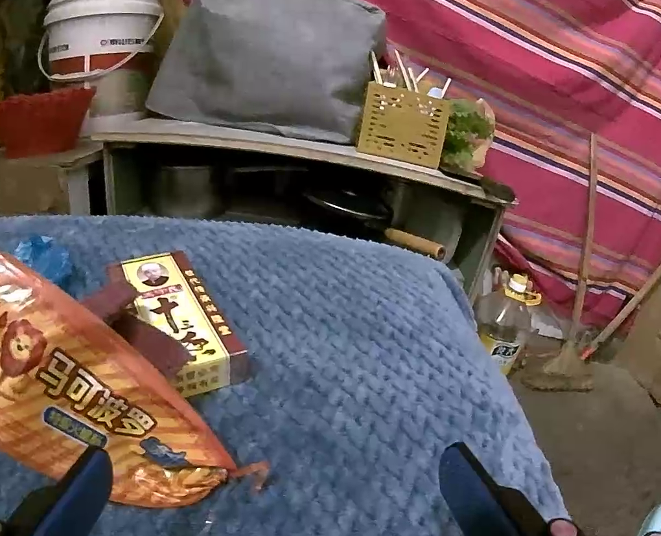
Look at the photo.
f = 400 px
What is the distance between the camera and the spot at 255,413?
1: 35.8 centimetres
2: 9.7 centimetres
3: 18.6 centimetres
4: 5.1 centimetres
3
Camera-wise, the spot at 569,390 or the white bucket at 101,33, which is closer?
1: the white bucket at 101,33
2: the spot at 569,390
1
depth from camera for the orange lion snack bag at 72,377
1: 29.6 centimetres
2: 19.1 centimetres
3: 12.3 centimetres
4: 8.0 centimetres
3
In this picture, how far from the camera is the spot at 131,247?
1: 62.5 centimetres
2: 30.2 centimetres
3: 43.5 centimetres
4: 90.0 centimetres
2
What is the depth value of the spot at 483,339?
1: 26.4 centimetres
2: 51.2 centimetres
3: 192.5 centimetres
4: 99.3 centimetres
4
